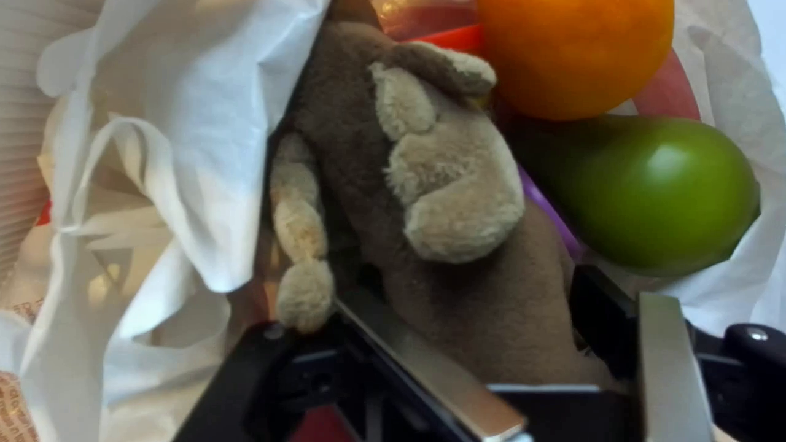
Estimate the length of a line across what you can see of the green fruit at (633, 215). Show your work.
Physical size ~ 6.0 cm
Opposite edges: (632, 270), (636, 116)
Size in the image = sqrt((636 - 632)**2 + (270 - 116)**2) = 154 px
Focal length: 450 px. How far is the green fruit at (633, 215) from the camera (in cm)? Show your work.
Depth = focal length * physical size / size in the image = 450 * 6.0 / 154 = 17.5 cm
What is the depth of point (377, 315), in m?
0.117
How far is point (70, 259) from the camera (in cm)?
11.8
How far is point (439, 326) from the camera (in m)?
0.129
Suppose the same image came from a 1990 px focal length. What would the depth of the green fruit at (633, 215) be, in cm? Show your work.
Depth = focal length * physical size / size in the image = 1990 * 6.0 / 154 = 77.5 cm
